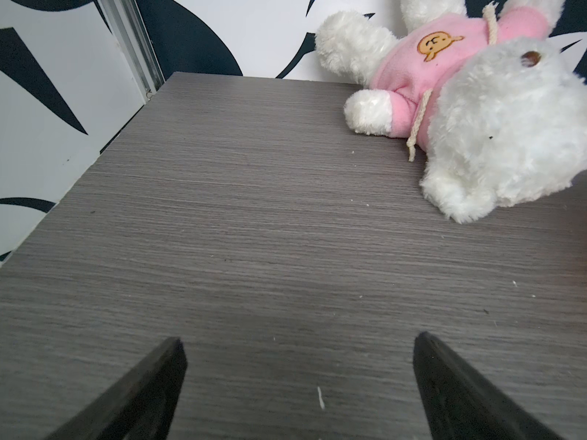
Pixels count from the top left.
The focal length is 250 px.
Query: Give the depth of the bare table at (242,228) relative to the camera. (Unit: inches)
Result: Approx. 8.5 in
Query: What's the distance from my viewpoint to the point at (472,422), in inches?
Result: Approx. 2.7 in
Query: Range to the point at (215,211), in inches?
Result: Approx. 8.9 in
